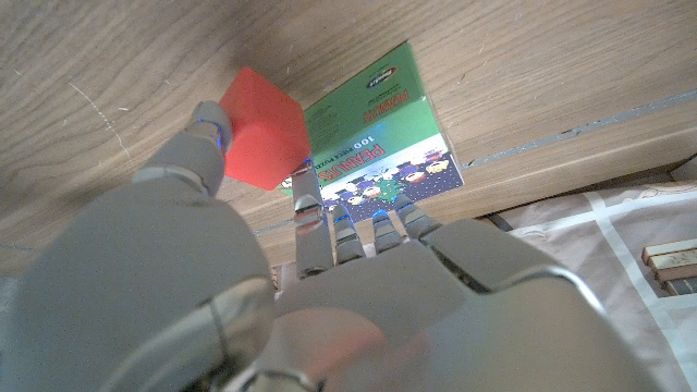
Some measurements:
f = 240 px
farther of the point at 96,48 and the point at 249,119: the point at 96,48
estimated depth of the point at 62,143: 23 centimeters
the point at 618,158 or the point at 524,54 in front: the point at 524,54
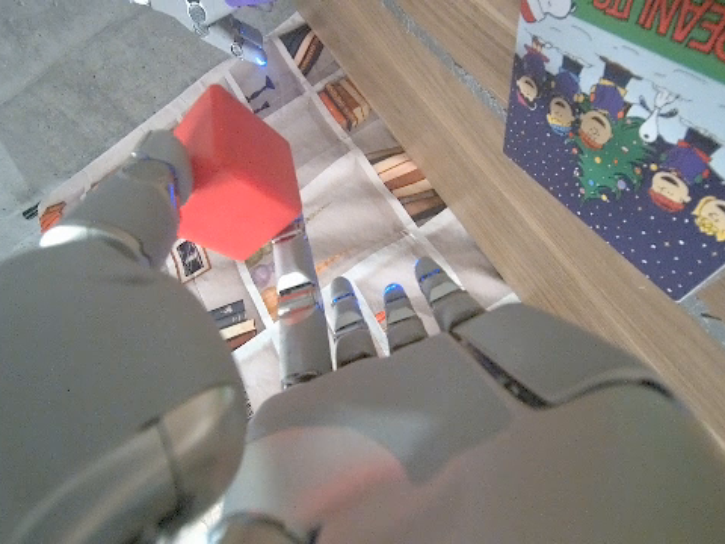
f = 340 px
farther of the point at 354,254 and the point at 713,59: the point at 354,254
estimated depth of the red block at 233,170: 12 centimeters
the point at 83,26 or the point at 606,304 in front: the point at 606,304
